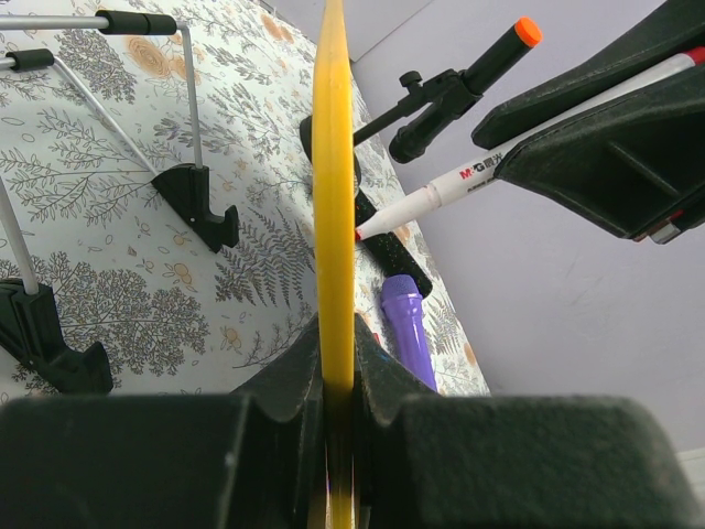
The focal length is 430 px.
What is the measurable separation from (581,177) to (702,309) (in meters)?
0.657

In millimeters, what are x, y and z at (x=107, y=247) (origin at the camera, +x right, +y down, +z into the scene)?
(-147, -13, 267)

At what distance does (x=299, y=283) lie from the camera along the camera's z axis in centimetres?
41.6

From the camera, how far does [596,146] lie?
0.136 meters

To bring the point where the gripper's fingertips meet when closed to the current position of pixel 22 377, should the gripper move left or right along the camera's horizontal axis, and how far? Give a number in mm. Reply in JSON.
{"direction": "left", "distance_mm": 152}

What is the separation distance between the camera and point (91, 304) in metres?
0.245

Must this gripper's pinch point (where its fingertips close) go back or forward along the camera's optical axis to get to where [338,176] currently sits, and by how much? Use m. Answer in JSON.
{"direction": "back", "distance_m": 0.083}

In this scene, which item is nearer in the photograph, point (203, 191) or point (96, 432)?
point (96, 432)

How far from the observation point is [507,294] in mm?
761

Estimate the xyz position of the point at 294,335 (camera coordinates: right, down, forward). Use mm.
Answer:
(-43, 59, 380)

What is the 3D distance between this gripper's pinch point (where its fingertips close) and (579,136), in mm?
95

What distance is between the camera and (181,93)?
1.266ft

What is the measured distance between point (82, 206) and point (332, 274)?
252 mm

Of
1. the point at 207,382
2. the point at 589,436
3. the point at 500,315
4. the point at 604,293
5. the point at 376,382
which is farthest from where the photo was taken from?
the point at 500,315

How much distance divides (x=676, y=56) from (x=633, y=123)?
0.112 ft

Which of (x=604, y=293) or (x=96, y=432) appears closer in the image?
(x=96, y=432)

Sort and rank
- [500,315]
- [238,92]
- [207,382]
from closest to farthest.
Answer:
[207,382] < [238,92] < [500,315]

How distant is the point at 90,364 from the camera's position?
20.0 cm

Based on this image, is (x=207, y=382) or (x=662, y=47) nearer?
(x=662, y=47)

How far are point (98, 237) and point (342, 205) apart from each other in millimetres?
249

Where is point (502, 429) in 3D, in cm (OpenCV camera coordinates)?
(1.2, 1.2, 3.2)

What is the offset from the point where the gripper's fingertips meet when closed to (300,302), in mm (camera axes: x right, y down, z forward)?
(-40, 14, 257)

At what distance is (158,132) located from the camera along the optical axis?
1.122 ft

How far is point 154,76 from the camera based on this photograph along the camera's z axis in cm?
36.5

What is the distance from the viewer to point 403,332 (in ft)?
1.669

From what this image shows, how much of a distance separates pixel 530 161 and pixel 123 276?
0.790ft

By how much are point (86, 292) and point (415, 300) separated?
36.1 centimetres
